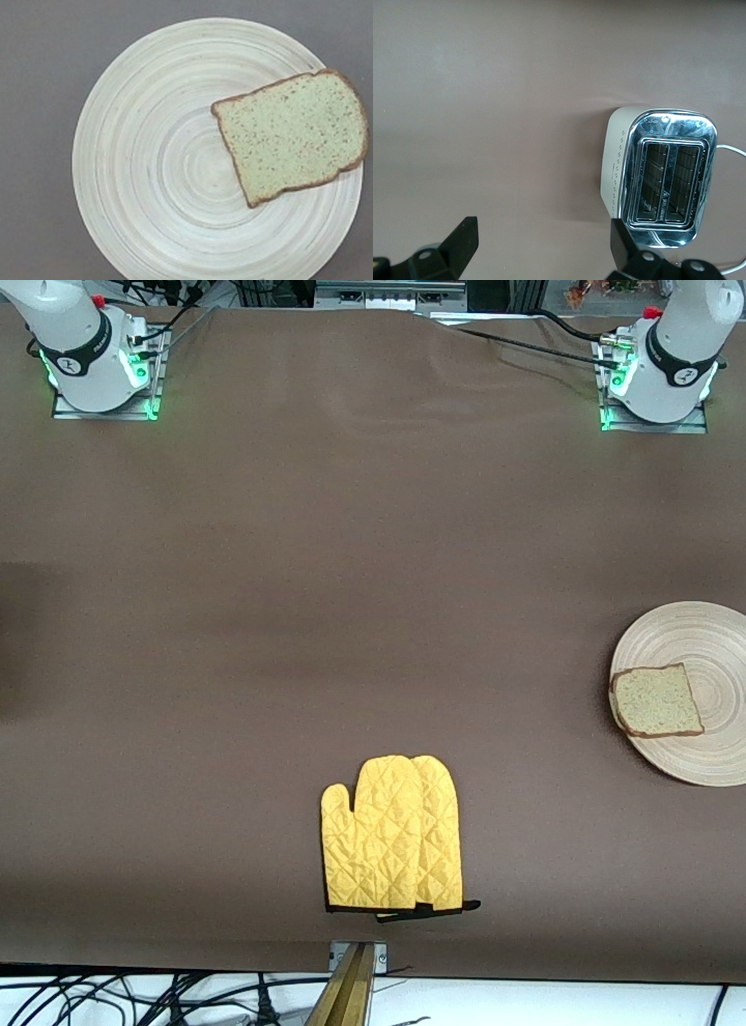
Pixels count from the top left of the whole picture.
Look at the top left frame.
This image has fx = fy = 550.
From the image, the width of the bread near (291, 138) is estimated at 142 mm.
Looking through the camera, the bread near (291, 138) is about 551 mm away.
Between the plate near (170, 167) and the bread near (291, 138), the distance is 136 mm.
